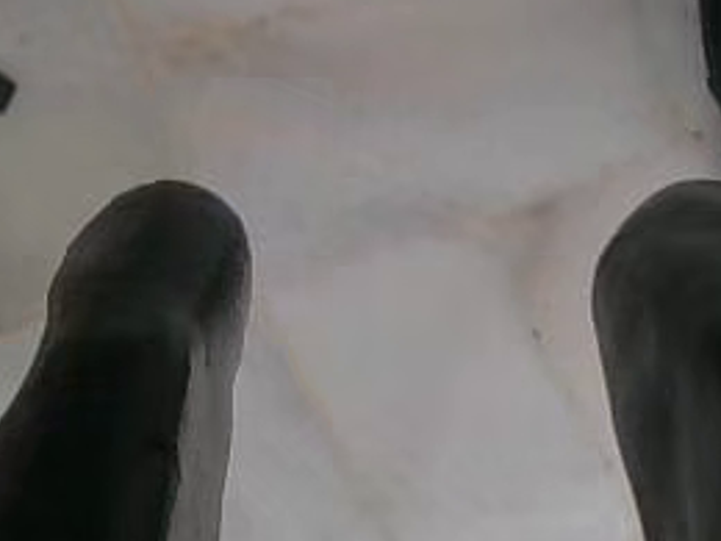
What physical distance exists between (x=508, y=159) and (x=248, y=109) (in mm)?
144

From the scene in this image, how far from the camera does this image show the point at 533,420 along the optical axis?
2.135ft

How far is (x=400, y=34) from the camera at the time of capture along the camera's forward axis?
0.578 meters

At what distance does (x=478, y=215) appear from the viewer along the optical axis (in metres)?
0.607

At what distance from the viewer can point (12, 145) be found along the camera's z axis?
62.5cm

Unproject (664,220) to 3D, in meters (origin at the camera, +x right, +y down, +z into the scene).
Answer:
(0.026, -0.004, 0.096)

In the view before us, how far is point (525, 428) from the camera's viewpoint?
0.653 metres

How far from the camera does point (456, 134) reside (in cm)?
59.2

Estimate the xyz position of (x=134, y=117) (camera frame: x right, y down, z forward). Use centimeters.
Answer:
(-12.7, -8.5, 60.9)

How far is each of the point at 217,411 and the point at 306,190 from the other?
52.9 cm

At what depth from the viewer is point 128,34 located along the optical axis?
592 mm

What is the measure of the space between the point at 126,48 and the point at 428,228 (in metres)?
0.193

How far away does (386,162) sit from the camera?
23.72 inches

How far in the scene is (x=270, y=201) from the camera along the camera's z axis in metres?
0.618

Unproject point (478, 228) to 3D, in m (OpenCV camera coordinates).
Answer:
(0.064, -0.023, 0.611)
